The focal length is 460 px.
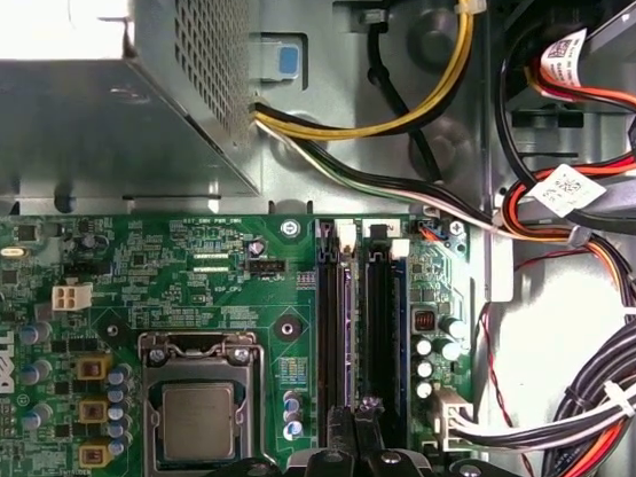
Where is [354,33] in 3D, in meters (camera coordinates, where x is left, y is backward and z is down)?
(-0.017, -0.211, -0.095)

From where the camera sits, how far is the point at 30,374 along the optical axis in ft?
0.612

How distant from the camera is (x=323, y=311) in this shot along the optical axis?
0.194m

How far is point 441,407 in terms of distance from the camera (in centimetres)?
17.7

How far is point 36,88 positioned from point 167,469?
0.568 feet

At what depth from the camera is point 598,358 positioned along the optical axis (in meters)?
0.154

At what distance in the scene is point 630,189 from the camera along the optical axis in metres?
0.114

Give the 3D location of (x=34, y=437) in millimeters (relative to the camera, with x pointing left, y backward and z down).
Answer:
(122, -193, 86)

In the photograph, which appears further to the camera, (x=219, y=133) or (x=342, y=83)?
(x=342, y=83)

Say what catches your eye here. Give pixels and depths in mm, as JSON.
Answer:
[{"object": "green motherboard", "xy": [246, 312], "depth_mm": 196}, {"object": "power supply", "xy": [97, 94], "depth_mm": 69}, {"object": "processor socket", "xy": [197, 417], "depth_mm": 189}]

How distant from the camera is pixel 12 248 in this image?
7.65 inches

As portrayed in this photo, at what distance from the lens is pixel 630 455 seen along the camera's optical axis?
217 millimetres

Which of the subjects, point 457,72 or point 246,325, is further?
point 246,325

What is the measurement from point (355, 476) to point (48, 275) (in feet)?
0.539

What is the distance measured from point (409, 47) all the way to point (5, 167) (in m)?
0.170

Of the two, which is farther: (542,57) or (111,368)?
(111,368)

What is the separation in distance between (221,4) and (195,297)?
120mm

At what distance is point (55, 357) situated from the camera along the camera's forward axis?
19.4 cm
